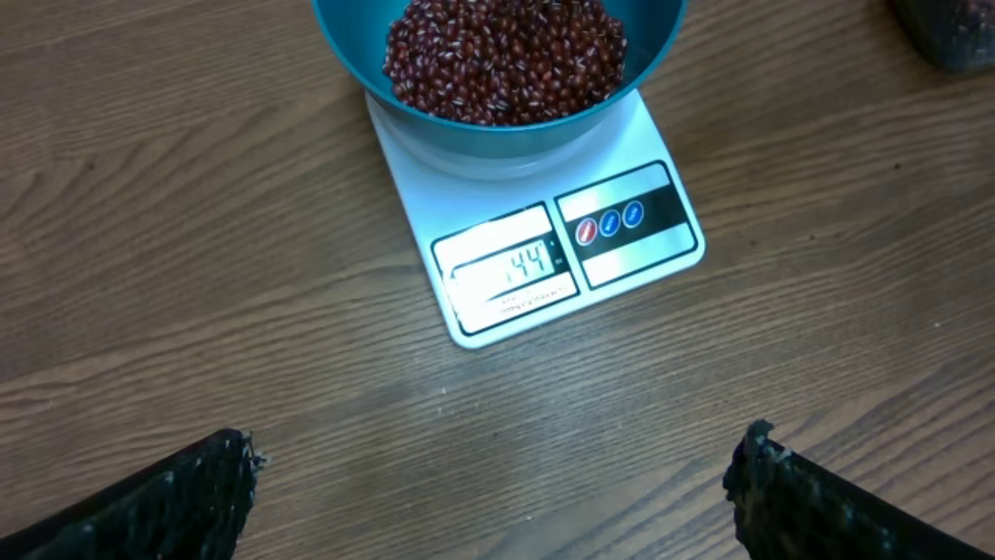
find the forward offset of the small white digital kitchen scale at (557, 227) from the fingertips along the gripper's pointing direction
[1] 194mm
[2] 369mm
1
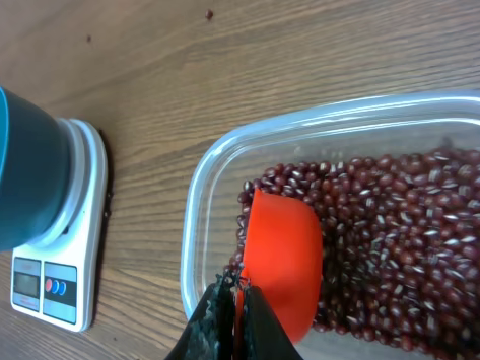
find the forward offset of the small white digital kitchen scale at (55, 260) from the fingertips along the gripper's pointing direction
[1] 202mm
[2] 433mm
1
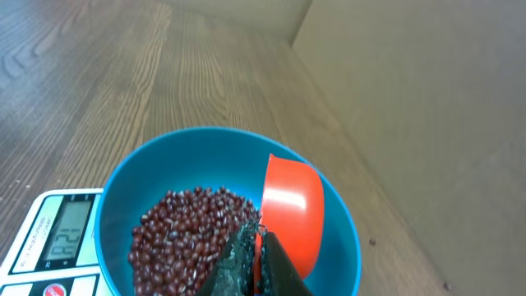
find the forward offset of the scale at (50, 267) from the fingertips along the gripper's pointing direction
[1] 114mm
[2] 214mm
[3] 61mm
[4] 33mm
3
